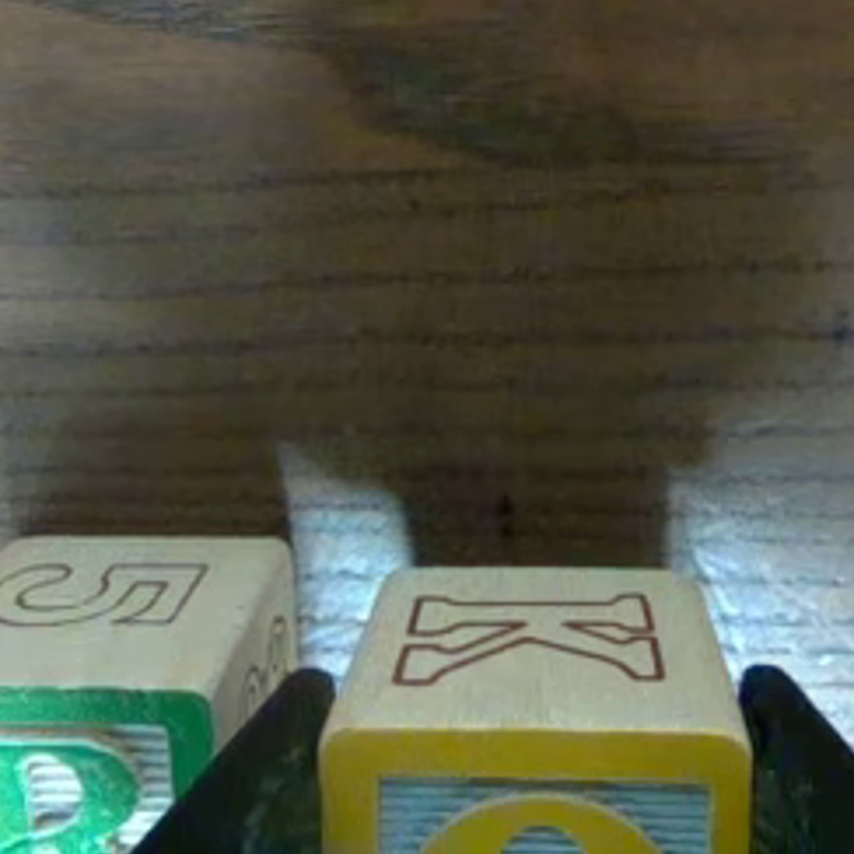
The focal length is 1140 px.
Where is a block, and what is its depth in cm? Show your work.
Position in the image: (530, 750)
Edges: (320, 766), (750, 766)
Apparent span = 750 - 320 = 430 px
True span: about 3.0 cm
Distance = focal length * true span / apparent span = 1140 * 3.0 / 430 = 8.0 cm
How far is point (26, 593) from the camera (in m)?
0.106
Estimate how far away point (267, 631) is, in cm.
10.8
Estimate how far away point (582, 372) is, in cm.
11.4
